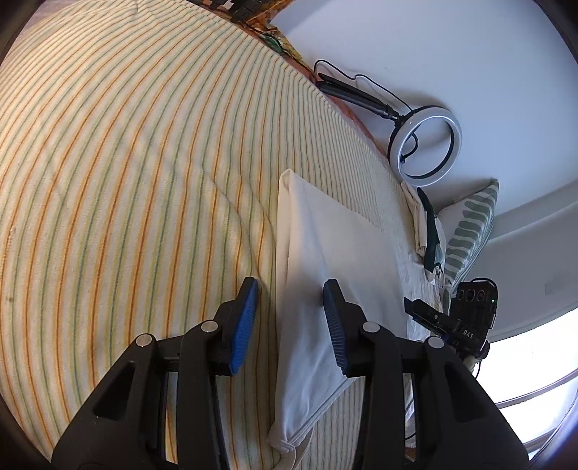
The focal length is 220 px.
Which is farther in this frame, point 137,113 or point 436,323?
point 436,323

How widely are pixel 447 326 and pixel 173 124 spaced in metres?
0.34

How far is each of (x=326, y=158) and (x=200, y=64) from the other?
0.17 meters

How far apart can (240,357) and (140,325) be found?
47 mm

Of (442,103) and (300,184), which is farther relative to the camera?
(442,103)

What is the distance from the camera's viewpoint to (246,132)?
0.16 meters

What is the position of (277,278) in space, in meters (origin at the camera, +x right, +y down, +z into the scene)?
(-0.008, 0.031, 0.137)

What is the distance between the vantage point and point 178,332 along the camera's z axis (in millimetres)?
86

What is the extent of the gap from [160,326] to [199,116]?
0.13 meters

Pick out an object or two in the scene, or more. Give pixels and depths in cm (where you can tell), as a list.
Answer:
- leaf-patterned pillow (469, 231): 69.5 cm
- ring light (426, 144)
- white garment (310, 274): 14.7 cm
- striped bedcover (126, 180): 8.7 cm

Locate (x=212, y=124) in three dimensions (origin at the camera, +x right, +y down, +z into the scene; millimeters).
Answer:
(-54, -74, 138)

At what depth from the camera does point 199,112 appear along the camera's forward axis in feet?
0.44

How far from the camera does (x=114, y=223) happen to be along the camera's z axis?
0.08 m

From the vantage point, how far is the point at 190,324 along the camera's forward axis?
0.09 metres

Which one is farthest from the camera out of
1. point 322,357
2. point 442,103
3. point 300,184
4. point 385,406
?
point 442,103

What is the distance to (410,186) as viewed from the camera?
0.50 metres

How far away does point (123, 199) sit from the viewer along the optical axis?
0.09 metres

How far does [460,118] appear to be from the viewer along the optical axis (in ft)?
1.36
